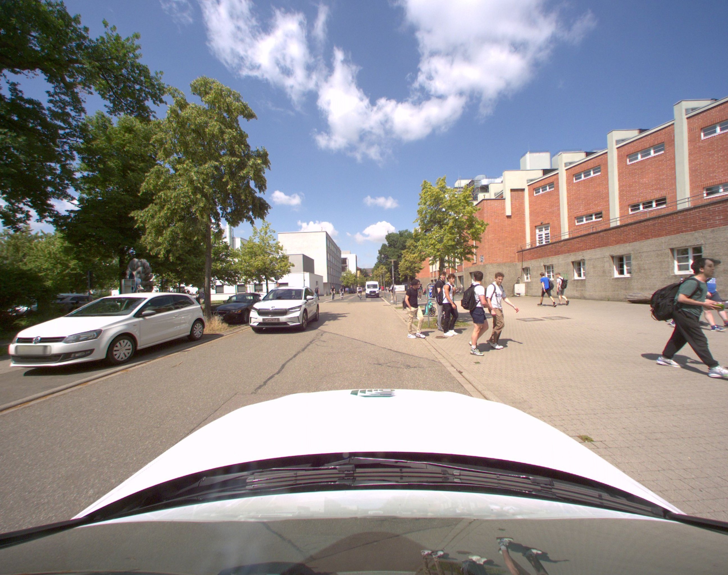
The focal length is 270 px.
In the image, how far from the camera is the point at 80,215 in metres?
17.1

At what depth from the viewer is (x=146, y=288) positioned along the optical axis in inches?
549

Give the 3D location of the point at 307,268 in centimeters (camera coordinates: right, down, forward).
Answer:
(-1248, -348, 5565)

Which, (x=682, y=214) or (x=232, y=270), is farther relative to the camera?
(x=232, y=270)

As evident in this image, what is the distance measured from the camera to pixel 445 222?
10179 millimetres

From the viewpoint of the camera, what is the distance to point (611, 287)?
604 inches

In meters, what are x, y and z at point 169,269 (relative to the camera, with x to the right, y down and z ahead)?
(-12.45, -1.00, 16.99)

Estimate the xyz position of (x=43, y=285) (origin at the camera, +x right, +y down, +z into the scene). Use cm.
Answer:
(-1251, -1, 1047)

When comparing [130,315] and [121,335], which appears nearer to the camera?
[121,335]

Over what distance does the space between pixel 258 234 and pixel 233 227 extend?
20.1m

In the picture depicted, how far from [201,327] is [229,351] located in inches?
85.5

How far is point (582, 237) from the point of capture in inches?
682

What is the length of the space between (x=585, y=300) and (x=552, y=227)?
9.64m

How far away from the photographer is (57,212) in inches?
541

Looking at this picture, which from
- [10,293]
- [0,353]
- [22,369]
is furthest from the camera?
[10,293]

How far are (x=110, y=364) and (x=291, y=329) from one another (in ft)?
17.2

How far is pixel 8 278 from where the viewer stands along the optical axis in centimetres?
985

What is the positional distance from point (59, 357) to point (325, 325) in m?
7.44

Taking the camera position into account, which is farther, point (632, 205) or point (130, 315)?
point (632, 205)

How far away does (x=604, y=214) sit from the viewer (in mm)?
19718

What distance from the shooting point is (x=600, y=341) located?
20.8 feet

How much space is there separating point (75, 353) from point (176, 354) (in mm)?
1834

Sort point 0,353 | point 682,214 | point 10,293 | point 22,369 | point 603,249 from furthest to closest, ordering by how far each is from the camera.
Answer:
1. point 603,249
2. point 682,214
3. point 10,293
4. point 0,353
5. point 22,369
